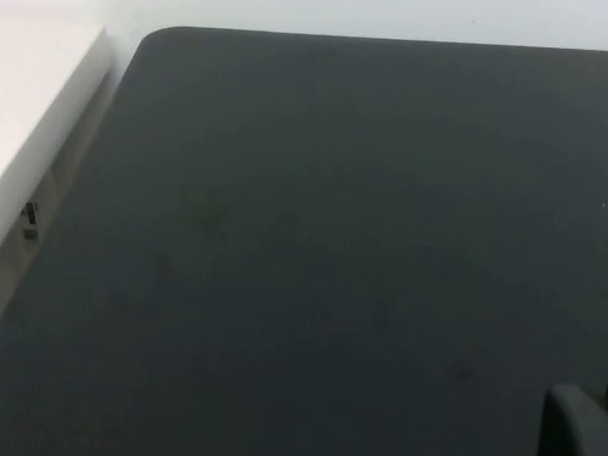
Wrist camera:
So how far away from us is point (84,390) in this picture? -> about 0.301 m
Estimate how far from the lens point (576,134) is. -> about 0.462 m
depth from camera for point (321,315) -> about 0.336 m
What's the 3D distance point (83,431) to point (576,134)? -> about 0.340 m
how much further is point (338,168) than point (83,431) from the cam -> about 0.142 m
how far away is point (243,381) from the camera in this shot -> about 0.306 m
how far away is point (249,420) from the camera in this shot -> about 0.291 m
